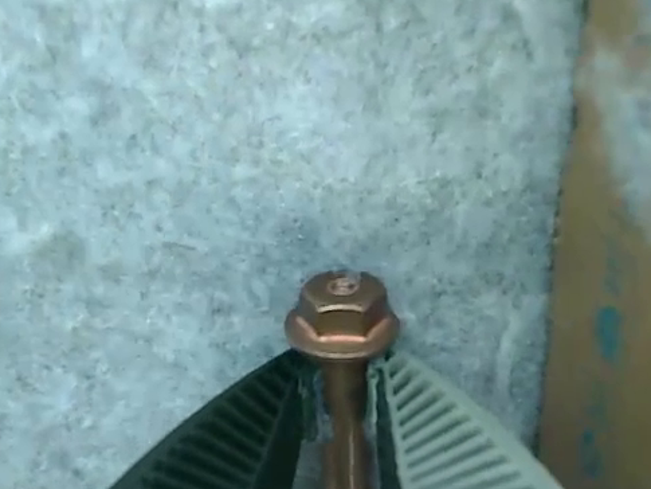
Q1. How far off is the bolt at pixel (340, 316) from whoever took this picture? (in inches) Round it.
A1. Roughly 4 inches.

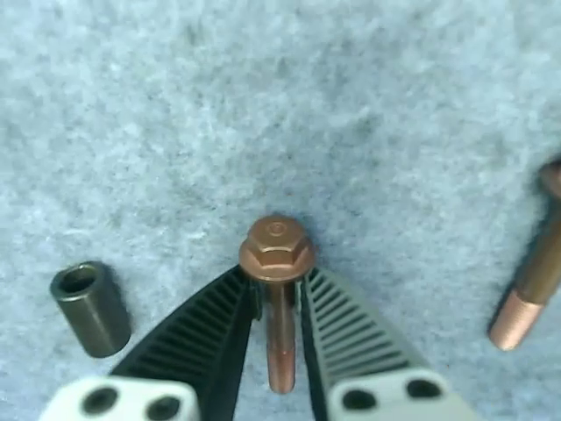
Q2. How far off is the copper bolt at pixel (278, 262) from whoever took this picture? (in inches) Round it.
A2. Roughly 4 inches.

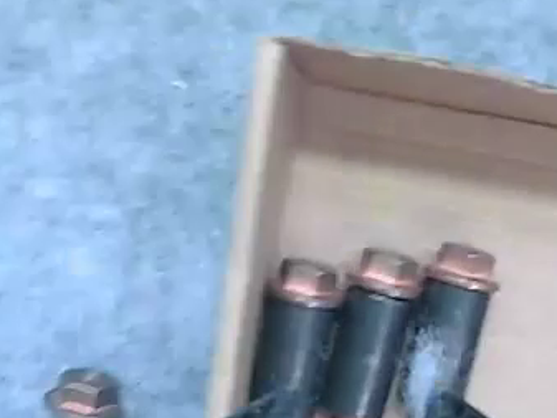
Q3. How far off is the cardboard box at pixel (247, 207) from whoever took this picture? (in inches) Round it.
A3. Roughly 6 inches.

